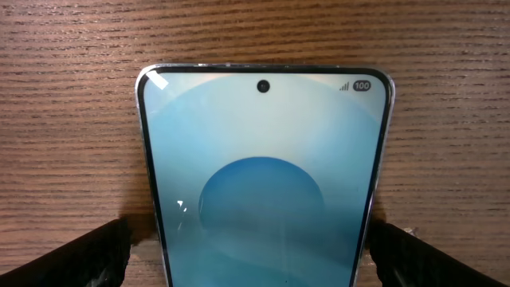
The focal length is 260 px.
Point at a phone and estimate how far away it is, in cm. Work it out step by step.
Position in the image: (264, 134)
Opposite edges: (149, 175), (377, 175)
Size in pixels = 377 - 149 = 228 px
Actual size ~ 7.6 cm
Distance from the camera = focal length * actual size / size in pixels = 260 * 7.6 / 228 = 8.7 cm
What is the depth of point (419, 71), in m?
0.08
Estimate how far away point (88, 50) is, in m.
0.07
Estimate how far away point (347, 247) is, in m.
0.10
